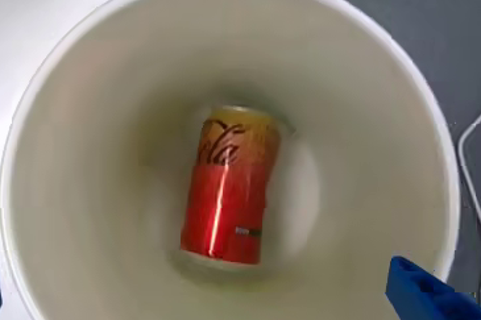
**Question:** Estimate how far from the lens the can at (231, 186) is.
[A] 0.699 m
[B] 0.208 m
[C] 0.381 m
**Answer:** [C]

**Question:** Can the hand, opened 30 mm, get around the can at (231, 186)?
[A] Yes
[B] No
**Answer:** [B]

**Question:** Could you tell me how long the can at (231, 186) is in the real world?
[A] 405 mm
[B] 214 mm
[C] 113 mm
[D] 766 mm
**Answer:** [C]

